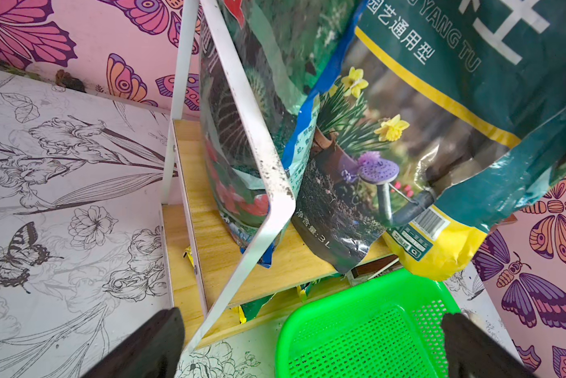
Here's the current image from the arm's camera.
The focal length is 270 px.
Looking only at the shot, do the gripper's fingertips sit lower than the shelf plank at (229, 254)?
Yes.

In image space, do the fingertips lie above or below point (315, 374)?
The fingertips appear above point (315, 374) in the photo.

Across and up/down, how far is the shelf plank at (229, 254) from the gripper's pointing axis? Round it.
Move 7 cm to the left and 9 cm down.

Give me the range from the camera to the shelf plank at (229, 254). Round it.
25 cm, roughly.

